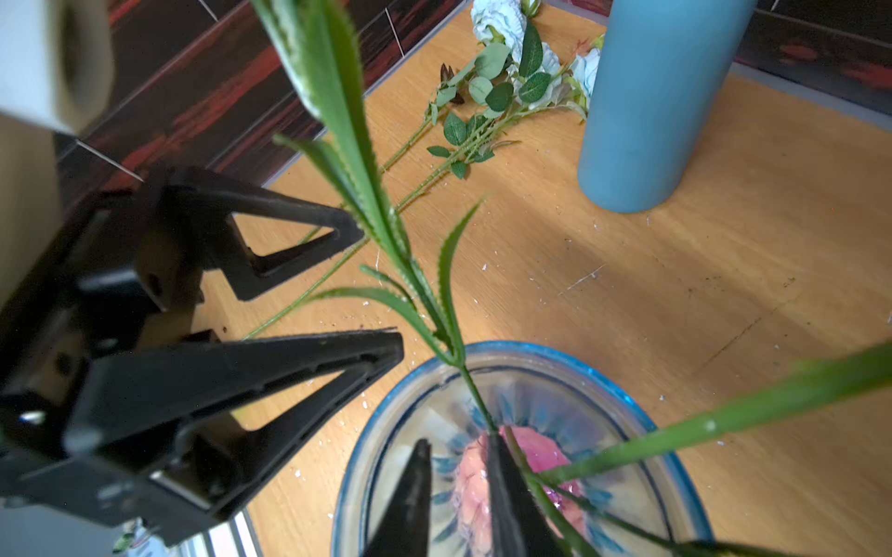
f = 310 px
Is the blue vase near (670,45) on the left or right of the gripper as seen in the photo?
It's right for the blue vase near (670,45).

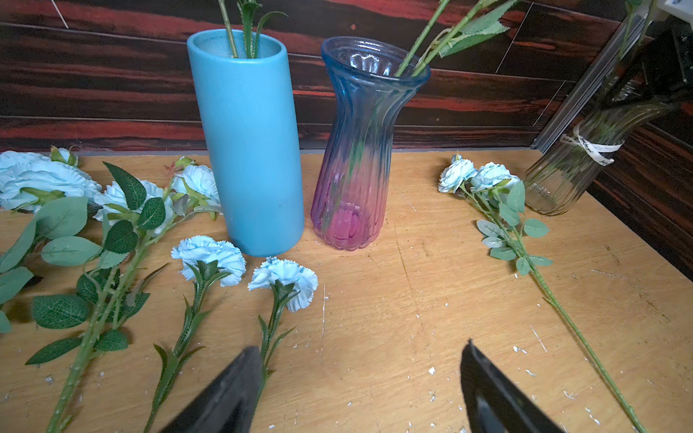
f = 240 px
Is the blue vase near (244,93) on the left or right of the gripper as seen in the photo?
It's left for the blue vase near (244,93).

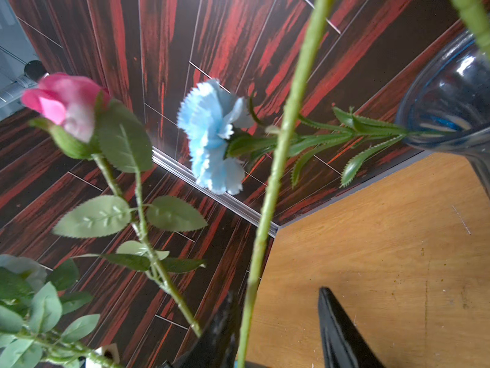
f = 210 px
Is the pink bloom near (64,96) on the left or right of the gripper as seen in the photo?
It's left for the pink bloom near (64,96).

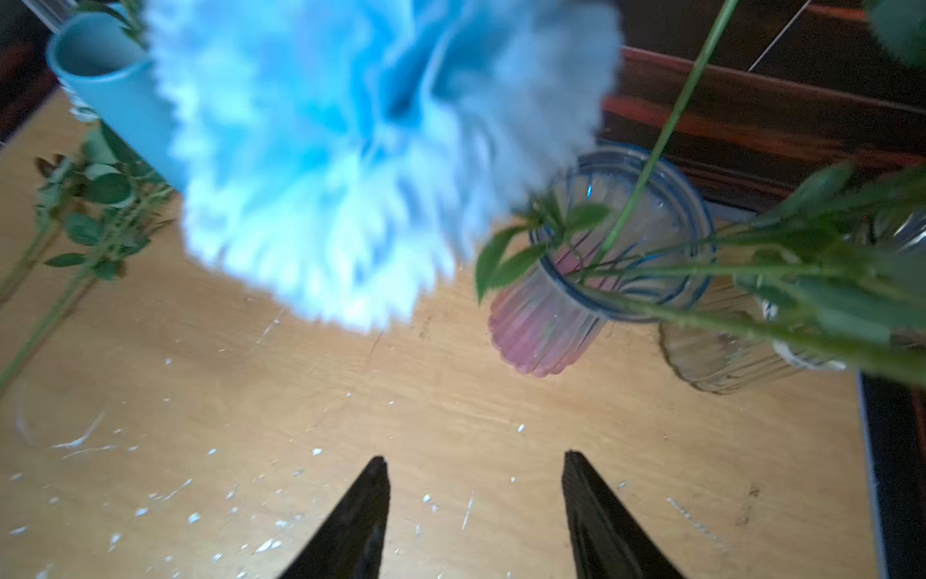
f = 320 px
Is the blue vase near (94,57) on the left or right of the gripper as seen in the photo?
It's left for the blue vase near (94,57).

